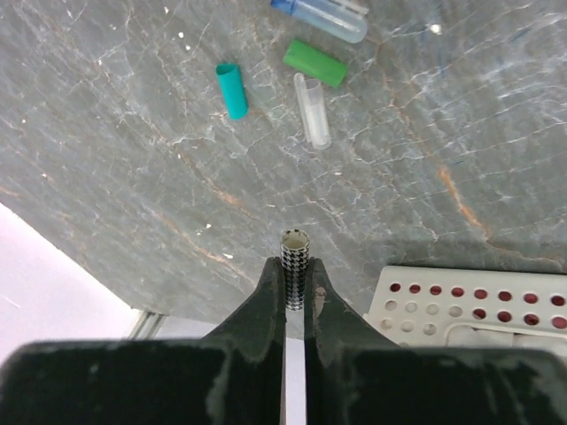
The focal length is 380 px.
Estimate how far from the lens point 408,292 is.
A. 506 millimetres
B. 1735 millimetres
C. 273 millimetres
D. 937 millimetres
C
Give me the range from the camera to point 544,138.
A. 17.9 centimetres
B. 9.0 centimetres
A
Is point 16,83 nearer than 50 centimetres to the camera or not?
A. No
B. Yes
B
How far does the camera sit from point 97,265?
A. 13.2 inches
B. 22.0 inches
B
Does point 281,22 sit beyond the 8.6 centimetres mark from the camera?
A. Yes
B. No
A
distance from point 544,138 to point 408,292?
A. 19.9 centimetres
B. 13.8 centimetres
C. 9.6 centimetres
B
